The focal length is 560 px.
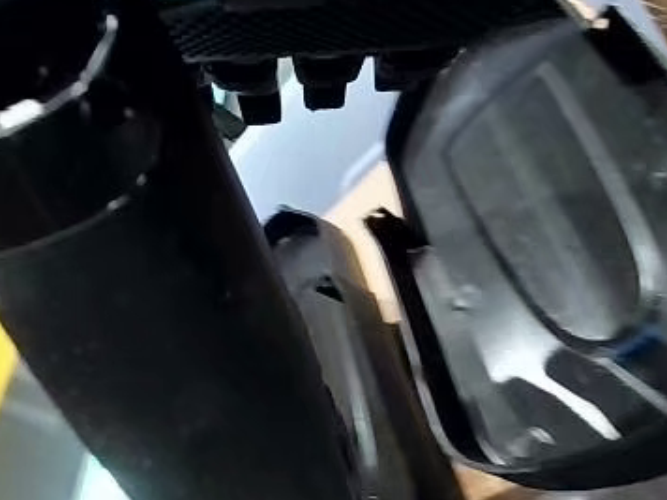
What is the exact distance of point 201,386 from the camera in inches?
2.60

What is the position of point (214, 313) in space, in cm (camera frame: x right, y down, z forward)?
(-1.4, 0.7, 6.4)

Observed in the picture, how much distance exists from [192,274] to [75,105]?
21 millimetres

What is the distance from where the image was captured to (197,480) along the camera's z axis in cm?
7.3

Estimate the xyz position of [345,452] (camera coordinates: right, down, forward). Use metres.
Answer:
(0.002, 0.032, 0.089)

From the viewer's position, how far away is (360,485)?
9.4 centimetres

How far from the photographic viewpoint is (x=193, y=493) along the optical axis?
7.4cm

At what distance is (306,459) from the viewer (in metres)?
0.079

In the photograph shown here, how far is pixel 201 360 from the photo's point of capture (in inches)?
2.54

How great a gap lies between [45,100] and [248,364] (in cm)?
3.7

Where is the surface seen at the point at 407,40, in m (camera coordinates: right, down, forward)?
(0.008, -0.024, 0.067)

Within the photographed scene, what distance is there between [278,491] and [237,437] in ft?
0.044

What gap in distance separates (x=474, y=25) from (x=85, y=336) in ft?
0.182

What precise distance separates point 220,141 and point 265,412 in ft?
0.115

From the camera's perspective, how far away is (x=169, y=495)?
7.4 cm

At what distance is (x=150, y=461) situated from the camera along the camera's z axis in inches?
2.74

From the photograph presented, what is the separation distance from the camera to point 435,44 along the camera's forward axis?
68mm
